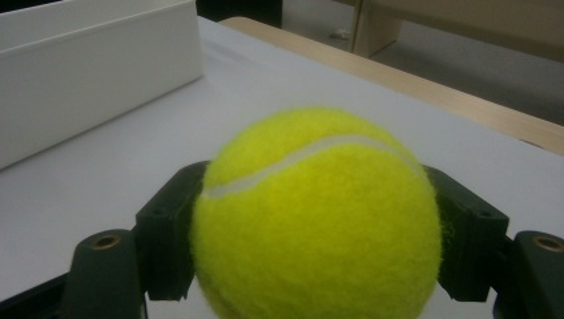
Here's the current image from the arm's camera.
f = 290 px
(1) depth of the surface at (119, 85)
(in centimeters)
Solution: 29.5 centimeters
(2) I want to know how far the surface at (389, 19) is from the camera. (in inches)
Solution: 73.1 inches
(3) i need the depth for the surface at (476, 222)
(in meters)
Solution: 0.068 meters
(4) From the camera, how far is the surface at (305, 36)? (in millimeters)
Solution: 2135 millimeters
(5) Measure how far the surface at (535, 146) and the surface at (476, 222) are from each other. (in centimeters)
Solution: 30.8 centimeters
